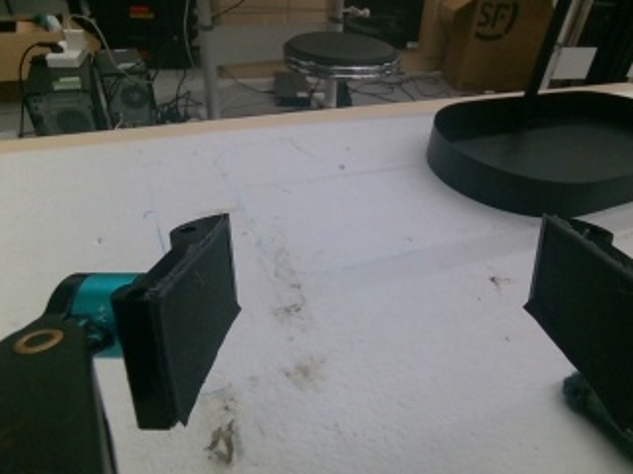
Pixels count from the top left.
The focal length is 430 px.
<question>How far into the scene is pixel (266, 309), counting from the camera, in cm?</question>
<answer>It's 22.3 cm away.</answer>
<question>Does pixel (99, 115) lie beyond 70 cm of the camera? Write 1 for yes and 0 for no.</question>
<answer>1</answer>
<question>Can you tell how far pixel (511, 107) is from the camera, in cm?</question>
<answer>About 42.2 cm.</answer>
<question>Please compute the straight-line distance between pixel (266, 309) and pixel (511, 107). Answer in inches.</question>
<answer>Around 13.5 in.</answer>
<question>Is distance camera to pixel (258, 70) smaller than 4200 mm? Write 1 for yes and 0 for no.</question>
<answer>1</answer>
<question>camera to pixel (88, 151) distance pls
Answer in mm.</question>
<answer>Roughly 353 mm from the viewpoint.</answer>
